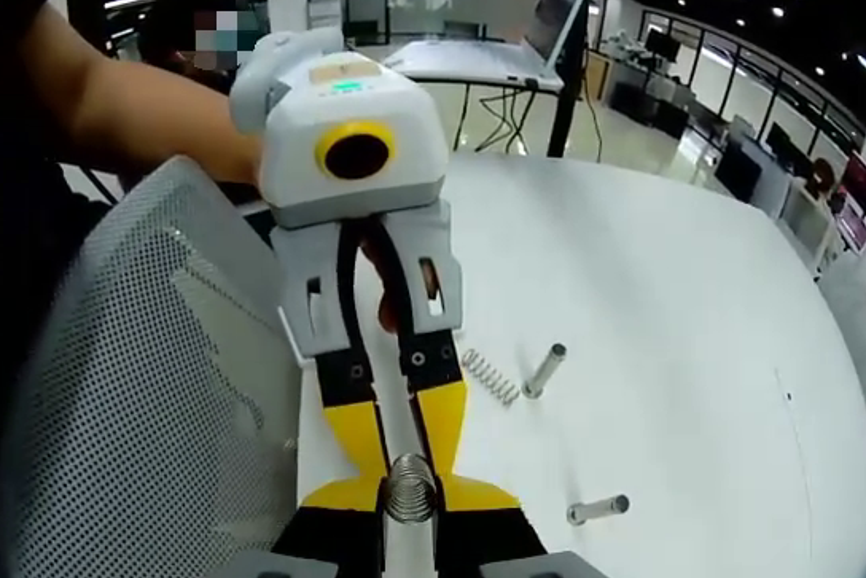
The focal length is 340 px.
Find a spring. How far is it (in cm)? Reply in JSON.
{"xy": [500, 387], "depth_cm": 24.5}
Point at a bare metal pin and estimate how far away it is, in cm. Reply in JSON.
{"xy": [535, 384], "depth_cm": 22.9}
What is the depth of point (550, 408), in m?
0.234
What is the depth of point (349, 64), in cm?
9.1
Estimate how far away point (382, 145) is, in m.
0.099
